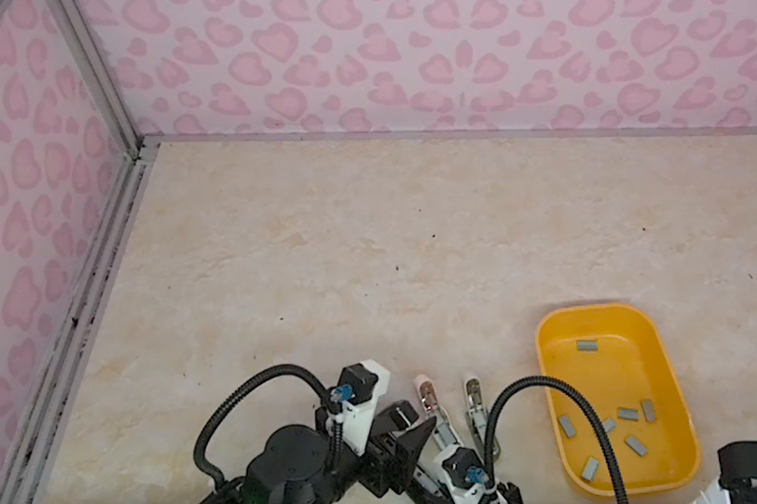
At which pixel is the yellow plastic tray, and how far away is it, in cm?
(616, 356), 96.2 cm
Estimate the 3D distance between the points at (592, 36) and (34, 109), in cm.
84.6
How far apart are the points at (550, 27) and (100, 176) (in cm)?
79.6
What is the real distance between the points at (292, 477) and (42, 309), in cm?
60.2
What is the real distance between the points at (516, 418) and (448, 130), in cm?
54.7
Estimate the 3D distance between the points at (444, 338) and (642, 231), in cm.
37.0
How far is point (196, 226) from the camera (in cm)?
112.9
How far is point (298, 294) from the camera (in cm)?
103.6
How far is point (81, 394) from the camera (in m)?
0.945
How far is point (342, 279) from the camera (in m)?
1.048
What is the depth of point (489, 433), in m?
0.693
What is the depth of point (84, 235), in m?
1.138
